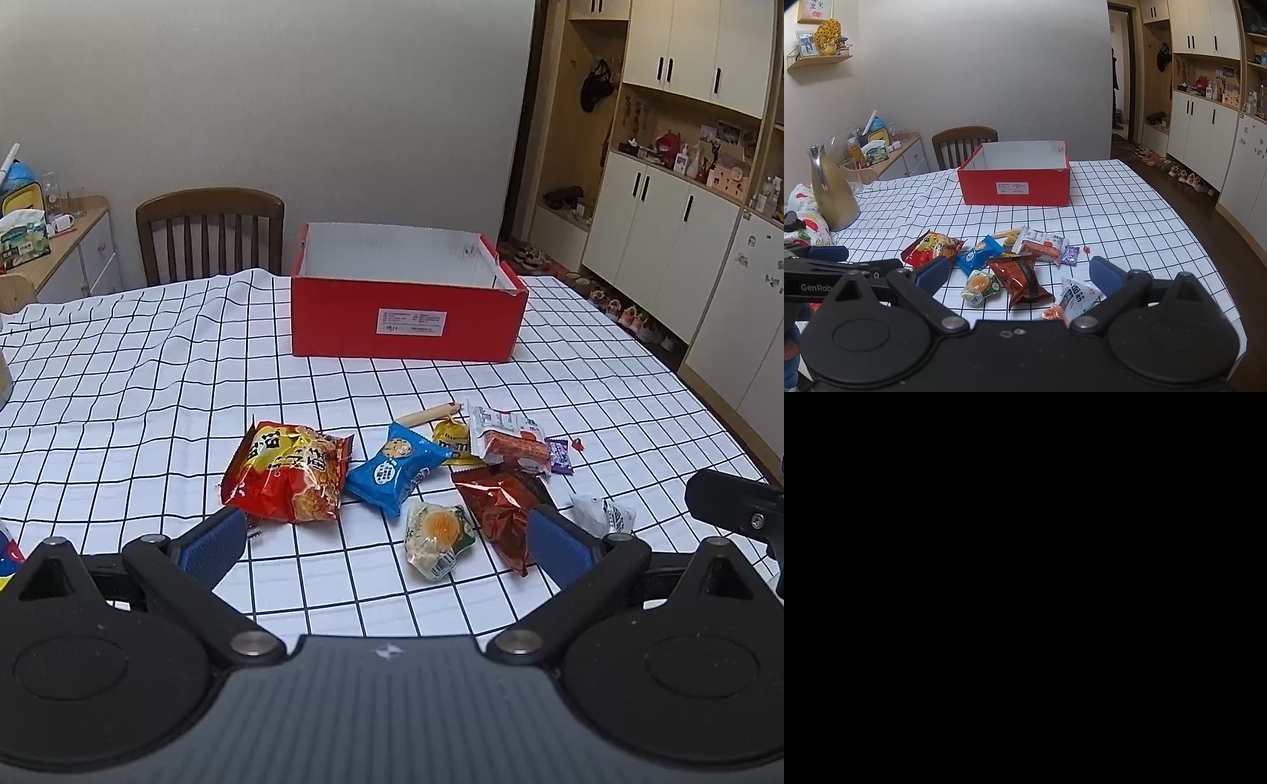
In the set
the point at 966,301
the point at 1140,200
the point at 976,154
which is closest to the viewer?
the point at 966,301

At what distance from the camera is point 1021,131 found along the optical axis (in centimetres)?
139.5

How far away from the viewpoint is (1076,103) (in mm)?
1307

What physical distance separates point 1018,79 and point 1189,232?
121.3 cm

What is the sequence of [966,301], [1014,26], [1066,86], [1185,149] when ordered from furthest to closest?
[1185,149] > [1066,86] > [1014,26] > [966,301]

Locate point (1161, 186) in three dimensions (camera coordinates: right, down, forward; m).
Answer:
(1.500, -0.200, 2.054)

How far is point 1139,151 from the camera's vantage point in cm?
269.8

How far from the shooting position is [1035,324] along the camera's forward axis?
57 mm

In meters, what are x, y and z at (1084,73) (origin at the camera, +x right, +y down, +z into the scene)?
(0.402, -0.830, 1.194)

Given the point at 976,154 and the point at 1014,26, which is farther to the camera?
the point at 1014,26

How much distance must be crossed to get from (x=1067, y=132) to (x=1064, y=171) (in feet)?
3.329

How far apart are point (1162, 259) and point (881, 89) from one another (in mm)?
1673

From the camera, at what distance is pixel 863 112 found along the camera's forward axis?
1.118 meters

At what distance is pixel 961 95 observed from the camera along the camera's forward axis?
4.051 ft

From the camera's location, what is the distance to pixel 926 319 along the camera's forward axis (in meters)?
0.057

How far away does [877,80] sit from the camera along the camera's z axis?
42.85 inches

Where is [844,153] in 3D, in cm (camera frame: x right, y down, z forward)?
(-84.7, -24.8, 81.1)

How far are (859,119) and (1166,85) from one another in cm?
347.6

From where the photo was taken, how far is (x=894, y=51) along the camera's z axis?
1002mm

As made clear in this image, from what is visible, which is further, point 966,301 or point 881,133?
point 881,133

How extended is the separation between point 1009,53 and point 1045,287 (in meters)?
1.289

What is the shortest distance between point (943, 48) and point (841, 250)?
1341mm
